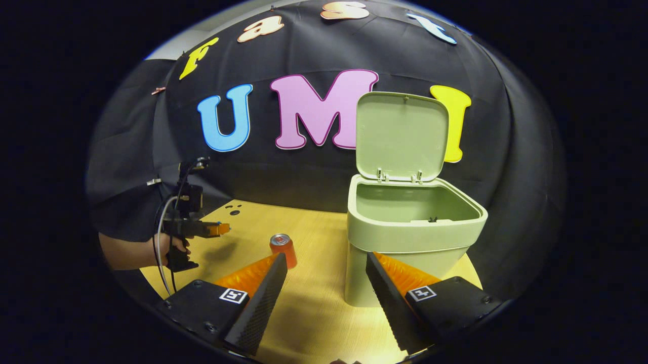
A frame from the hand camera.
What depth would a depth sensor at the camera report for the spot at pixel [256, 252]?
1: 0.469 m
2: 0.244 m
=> 1
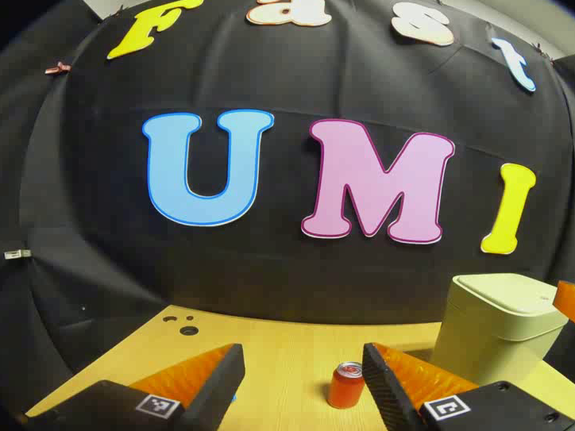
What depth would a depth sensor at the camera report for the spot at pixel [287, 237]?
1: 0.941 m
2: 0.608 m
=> 2
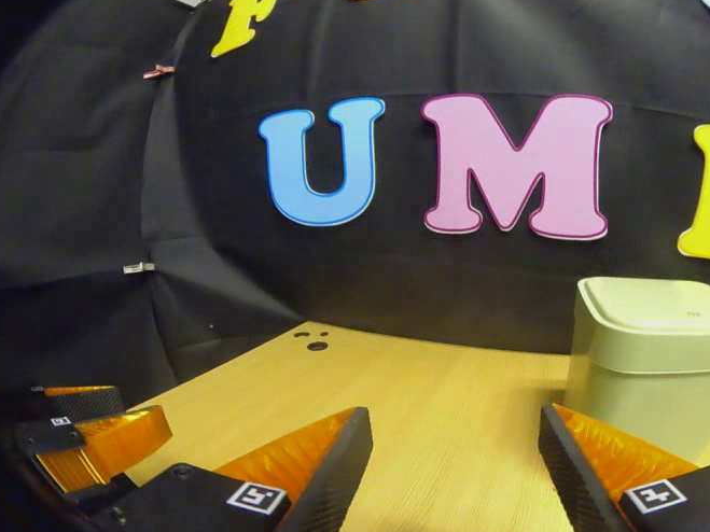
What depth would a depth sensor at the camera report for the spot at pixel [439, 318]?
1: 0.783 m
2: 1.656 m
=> 1
